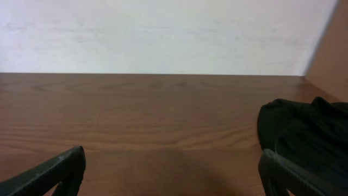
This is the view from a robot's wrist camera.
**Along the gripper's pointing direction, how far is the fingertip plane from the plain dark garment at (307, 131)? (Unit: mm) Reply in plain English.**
Looking down the gripper's axis, the fingertips are behind the plain dark garment at (307, 131) by 201 mm.

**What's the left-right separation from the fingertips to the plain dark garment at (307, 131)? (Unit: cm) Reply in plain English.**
Lining my fingers up with the plain dark garment at (307, 131) takes a sideways move of 25.1 cm to the right.

